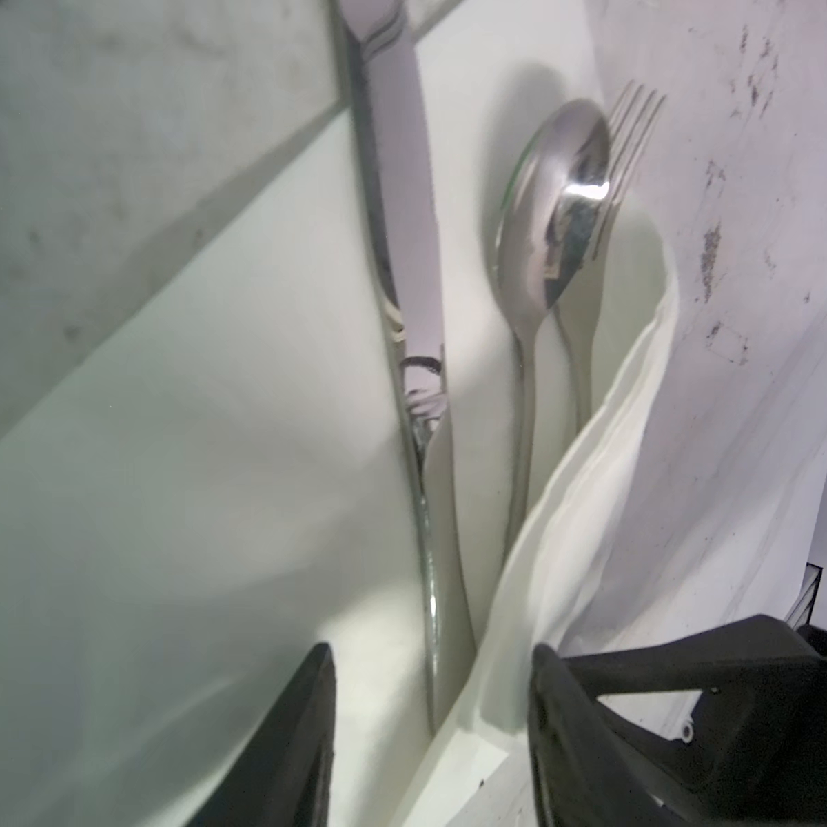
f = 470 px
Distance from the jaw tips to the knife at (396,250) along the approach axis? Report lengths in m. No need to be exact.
0.03 metres in the pointing direction.
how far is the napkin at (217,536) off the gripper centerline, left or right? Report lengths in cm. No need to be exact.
About 4 centimetres left, I think.
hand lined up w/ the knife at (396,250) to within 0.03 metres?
no
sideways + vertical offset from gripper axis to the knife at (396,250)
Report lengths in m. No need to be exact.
The gripper should go 0.01 metres left and 0.07 metres up.
